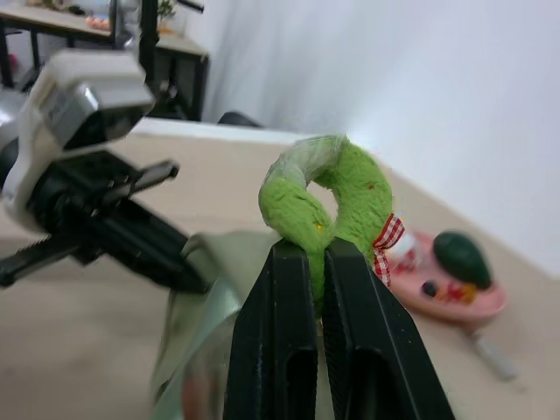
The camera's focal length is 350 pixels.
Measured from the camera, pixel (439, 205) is 72.3 centimeters away.
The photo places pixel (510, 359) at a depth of 34.1 centimeters.
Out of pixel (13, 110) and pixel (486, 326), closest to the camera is pixel (13, 110).
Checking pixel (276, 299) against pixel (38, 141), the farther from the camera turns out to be pixel (38, 141).
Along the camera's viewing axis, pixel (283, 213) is 8.9 centimeters out.
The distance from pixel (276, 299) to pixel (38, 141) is 15.8 centimeters.
